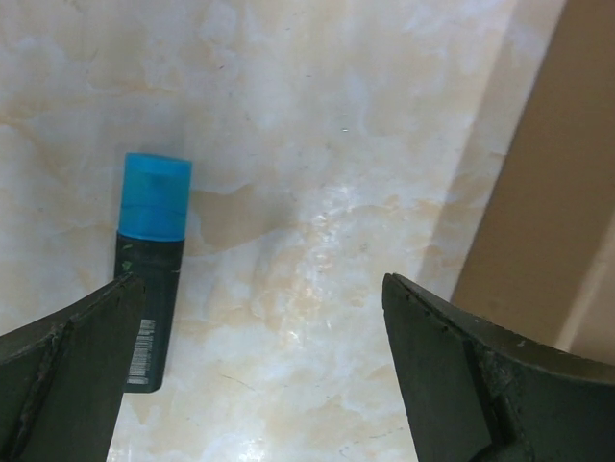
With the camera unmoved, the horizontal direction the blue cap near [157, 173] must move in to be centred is right.
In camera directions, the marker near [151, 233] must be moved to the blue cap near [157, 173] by 0.1 in to the right, 0.9 in up and 0.2 in back.
